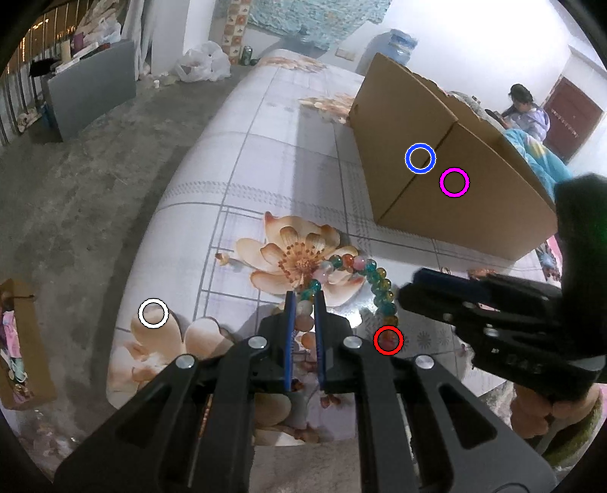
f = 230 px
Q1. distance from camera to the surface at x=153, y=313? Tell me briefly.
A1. About 10.9 cm from the camera.

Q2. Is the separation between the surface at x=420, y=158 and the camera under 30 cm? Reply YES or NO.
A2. YES

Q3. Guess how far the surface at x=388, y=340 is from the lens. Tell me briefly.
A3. Around 13.7 cm.

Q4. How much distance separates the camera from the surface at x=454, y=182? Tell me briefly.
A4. 15.6 cm from the camera.

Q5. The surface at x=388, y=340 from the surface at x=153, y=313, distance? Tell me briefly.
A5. Straight line: 14.7 cm.

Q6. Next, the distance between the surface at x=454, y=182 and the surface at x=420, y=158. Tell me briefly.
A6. ~4.1 cm

